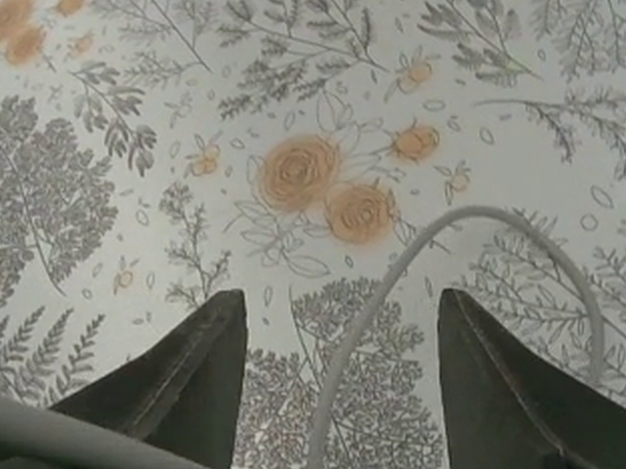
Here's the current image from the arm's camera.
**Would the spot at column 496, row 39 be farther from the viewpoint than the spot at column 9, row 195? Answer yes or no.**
no

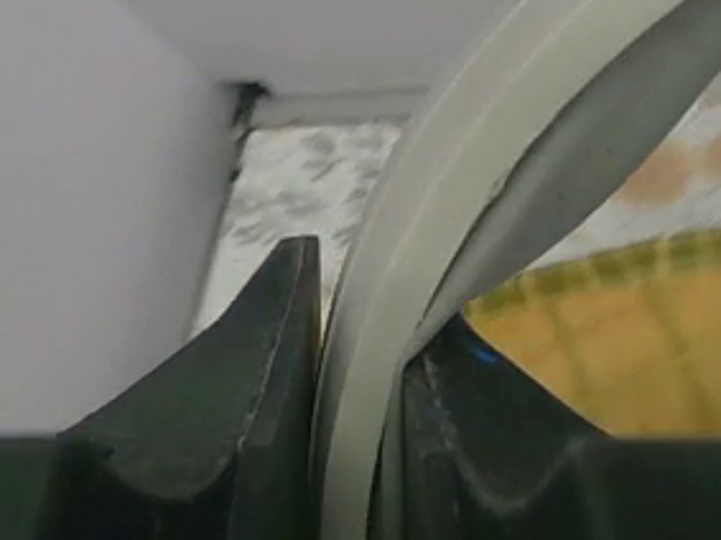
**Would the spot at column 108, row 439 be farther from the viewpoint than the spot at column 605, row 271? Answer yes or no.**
no

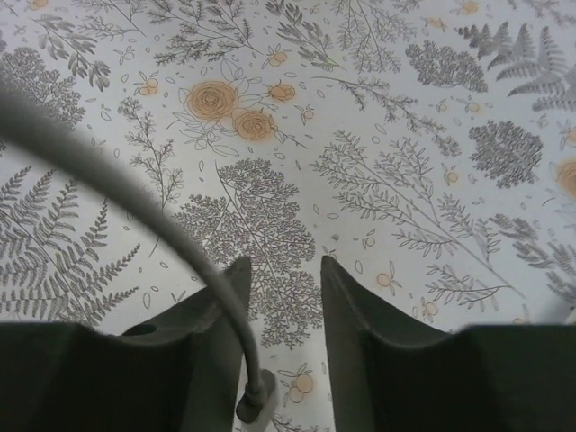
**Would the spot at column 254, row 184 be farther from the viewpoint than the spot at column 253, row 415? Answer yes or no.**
yes

